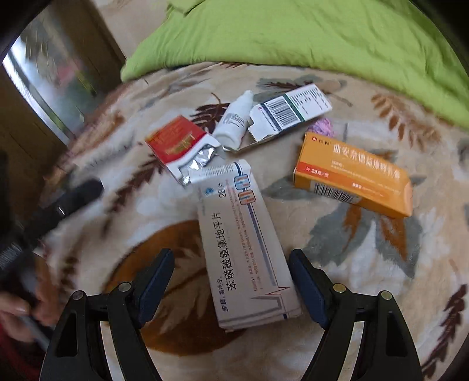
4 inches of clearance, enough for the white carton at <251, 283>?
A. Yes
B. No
A.
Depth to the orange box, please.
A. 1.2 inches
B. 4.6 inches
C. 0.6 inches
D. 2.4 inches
B.
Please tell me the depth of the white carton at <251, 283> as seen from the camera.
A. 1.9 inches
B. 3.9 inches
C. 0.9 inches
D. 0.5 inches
B.
